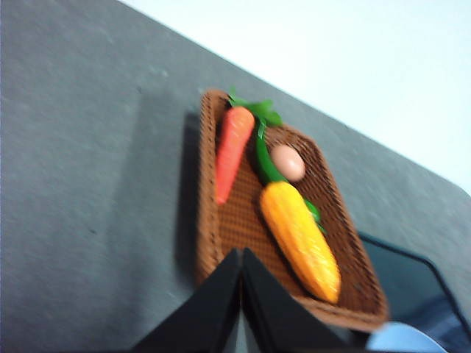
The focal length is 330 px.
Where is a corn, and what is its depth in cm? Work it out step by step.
Pixel: (302, 242)
Edges: (270, 183), (334, 302)
Span in the image = sqrt((334 - 270)^2 + (302 - 183)^2) = 135 px
Real span ≈ 14.3 cm
Distance from the camera = focal length * real span / span in the image = 330 * 14.3 / 135 = 35.0 cm
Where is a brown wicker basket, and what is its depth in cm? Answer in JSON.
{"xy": [232, 224], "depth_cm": 36.0}
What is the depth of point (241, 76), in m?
0.715
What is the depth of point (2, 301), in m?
0.212
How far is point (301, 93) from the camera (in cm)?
81.2
